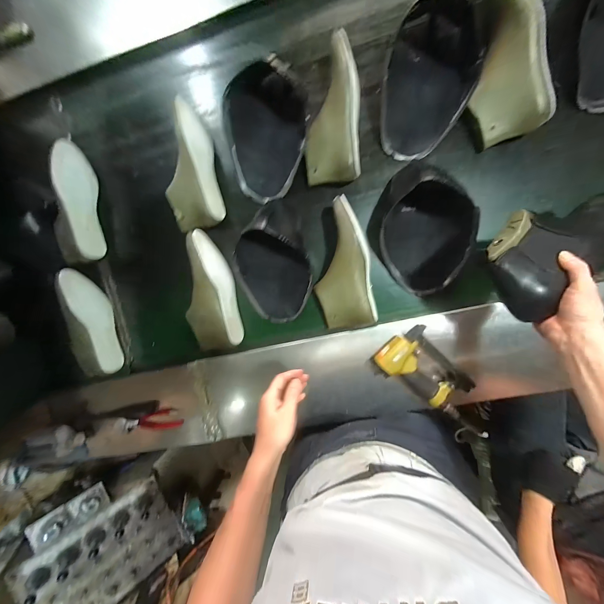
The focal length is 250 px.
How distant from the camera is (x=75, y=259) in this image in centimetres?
68.6

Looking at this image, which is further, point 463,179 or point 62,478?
point 62,478

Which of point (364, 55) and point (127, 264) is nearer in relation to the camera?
point (364, 55)

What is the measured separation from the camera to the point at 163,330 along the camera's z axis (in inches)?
31.56

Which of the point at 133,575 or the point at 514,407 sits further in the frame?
the point at 133,575

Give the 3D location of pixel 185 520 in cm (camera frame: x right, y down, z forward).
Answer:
(-35.9, 67.4, 78.2)

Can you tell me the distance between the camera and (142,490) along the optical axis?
796 mm

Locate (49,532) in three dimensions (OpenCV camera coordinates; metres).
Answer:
(-0.680, 0.622, 0.684)

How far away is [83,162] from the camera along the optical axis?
66.0cm

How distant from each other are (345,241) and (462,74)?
0.430m

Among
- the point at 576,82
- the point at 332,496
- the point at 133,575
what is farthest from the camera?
the point at 133,575

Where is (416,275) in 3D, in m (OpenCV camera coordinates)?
(0.277, -0.064, 0.612)

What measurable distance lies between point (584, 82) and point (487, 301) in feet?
1.614

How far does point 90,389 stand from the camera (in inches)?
28.30

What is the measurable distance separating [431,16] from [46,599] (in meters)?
1.679

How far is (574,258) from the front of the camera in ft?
1.219

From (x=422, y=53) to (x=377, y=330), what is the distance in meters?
0.640

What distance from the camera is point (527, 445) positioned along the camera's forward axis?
0.665 m

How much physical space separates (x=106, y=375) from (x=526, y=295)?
968 millimetres

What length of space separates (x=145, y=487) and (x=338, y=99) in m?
1.190

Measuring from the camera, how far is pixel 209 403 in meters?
0.694

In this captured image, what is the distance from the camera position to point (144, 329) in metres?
0.769

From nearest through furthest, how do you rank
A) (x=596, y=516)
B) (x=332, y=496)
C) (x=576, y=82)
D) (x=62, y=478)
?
(x=332, y=496) < (x=576, y=82) < (x=596, y=516) < (x=62, y=478)
